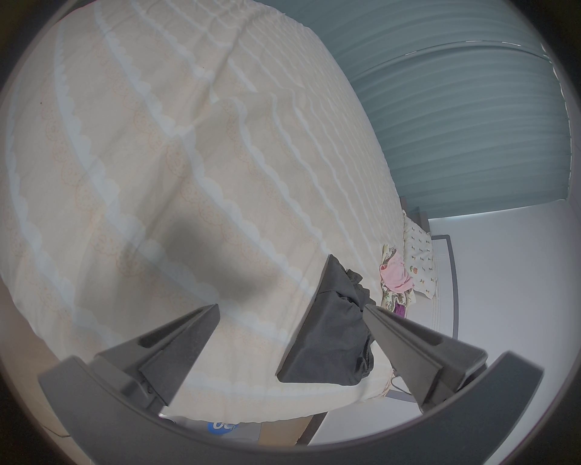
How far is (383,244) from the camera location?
580 millimetres

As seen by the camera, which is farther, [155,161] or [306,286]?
[306,286]

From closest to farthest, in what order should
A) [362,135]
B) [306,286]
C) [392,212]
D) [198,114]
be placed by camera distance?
[198,114]
[306,286]
[362,135]
[392,212]

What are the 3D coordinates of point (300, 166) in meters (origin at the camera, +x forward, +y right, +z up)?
(0.242, 0.018, 0.106)

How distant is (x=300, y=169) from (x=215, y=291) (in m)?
0.209

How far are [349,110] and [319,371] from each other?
2.715 feet

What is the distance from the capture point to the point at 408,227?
1182 millimetres

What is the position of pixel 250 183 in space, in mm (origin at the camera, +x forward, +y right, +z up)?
(172, -45, 56)

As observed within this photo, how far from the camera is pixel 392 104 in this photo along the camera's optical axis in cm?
91.3

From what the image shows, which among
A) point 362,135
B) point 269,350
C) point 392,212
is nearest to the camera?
point 269,350

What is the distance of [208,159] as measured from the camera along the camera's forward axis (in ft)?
0.439

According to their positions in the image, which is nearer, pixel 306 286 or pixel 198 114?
pixel 198 114

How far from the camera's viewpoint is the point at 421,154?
1.080 metres

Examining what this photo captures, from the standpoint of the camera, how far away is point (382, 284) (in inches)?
20.19

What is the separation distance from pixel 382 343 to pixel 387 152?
1.684m

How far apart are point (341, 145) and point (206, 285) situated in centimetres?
44.2

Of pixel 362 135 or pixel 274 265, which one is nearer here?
pixel 274 265

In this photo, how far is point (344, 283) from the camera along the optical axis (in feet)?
0.831

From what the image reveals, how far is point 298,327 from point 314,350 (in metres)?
0.045

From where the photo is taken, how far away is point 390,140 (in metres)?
1.150

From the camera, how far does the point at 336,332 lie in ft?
0.748

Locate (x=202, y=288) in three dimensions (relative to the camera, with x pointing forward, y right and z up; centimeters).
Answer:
(12.3, -7.6, -4.8)

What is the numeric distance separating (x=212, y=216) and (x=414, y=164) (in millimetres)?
1767
